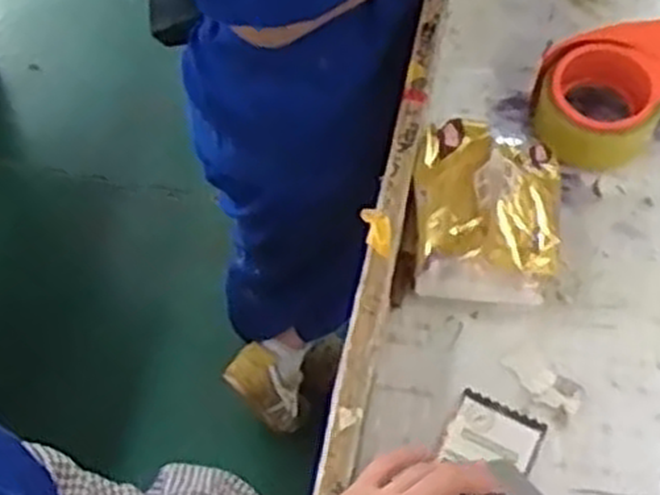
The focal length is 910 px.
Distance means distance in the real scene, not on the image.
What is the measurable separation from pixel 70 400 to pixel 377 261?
4.359 feet

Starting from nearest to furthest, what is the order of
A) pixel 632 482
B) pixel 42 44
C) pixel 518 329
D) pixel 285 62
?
1. pixel 632 482
2. pixel 518 329
3. pixel 285 62
4. pixel 42 44

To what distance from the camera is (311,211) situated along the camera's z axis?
0.96m

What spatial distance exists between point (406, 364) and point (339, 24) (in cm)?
28.1

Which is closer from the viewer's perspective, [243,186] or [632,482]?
[632,482]

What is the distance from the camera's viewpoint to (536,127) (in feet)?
2.64

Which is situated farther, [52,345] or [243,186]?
[52,345]

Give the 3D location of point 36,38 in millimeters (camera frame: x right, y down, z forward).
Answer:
(-669, -476, 2052)

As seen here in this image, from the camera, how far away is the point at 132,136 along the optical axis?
7.011ft

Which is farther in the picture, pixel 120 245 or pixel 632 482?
pixel 120 245

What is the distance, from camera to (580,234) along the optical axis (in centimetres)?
73.1

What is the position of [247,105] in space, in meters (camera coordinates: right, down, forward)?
(-0.076, -0.130, 0.838)

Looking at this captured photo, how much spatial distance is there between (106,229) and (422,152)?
1365 millimetres

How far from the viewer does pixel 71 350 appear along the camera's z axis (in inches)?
73.26

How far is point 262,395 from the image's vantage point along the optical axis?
57.91 inches

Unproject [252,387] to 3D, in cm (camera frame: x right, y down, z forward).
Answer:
(-12.3, 22.3, 144.5)

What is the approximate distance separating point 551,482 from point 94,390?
1.35 meters

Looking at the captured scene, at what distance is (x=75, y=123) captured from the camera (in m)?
2.08

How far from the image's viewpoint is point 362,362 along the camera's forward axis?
60.0 cm

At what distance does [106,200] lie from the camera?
1.98 m

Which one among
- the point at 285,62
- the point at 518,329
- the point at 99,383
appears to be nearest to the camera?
the point at 518,329

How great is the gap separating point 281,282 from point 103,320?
0.82 m

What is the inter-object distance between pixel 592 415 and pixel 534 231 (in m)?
0.14
